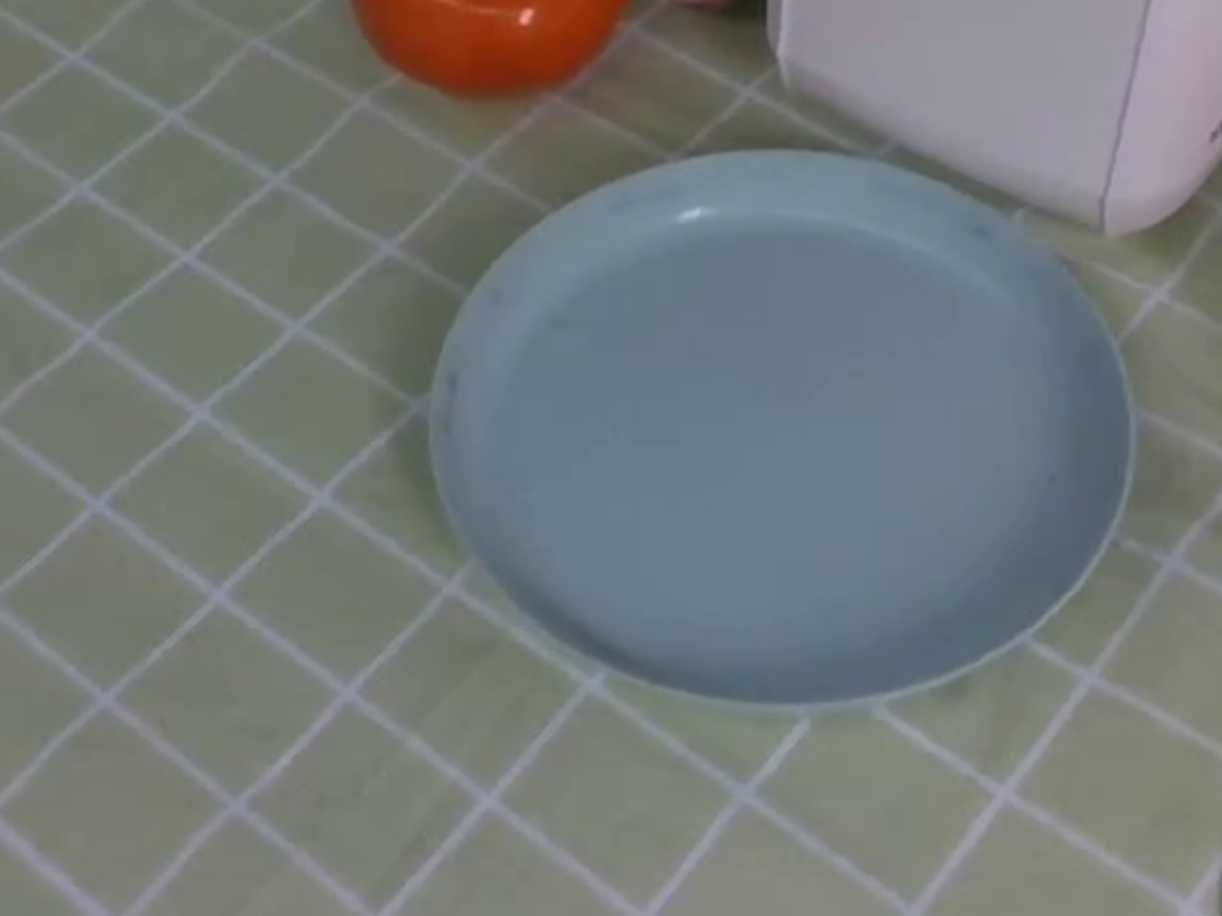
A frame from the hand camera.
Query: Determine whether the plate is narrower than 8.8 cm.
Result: nope
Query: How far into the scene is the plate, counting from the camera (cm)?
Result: 57.8
